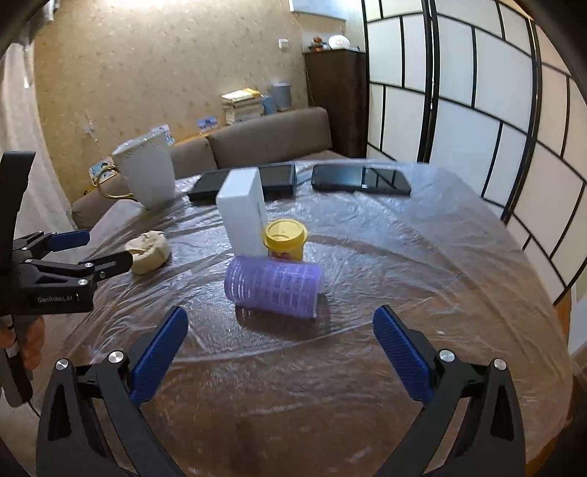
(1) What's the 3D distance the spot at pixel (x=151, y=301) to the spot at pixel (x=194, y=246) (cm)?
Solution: Approximately 8.0 centimetres.
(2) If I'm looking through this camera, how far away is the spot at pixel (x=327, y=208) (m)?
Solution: Approximately 0.262 metres.
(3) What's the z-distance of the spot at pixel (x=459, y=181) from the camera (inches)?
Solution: It's roughly 11.7 inches from the lens.
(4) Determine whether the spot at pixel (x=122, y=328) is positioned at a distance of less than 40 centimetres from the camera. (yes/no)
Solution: yes
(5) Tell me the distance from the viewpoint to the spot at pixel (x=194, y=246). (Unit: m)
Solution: Maybe 0.240 metres.
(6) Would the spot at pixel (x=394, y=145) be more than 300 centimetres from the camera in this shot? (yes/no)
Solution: no
